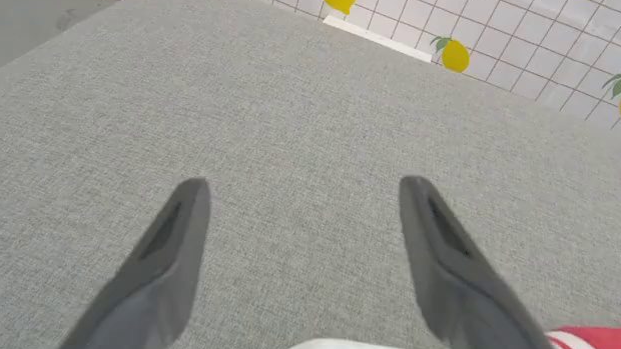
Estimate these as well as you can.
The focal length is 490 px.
How far into the scene is the point at <7, 18>, counting from the camera? [centimeters] Answer in a sentence. That's 90.7 centimetres.
How far does the camera sit from the point at <620, 127>? [centimeters] Tell me briefly. 89.9 centimetres.
what depth is the point at <392, 68> at
[centimeters] Tell me briefly. 40.3 centimetres, roughly.
Is it the case that the point at <601, 136> is closer to the camera than the point at <449, 47>? yep
Which is nearer to us in this shot, the point at <47, 288> or the point at <539, 290>? Answer in a sentence. I'd say the point at <47, 288>.
How far is it from the point at <392, 68> over to the point at <620, 127>? [centimeters] Tell me briefly. Somewhere around 70.0 centimetres.
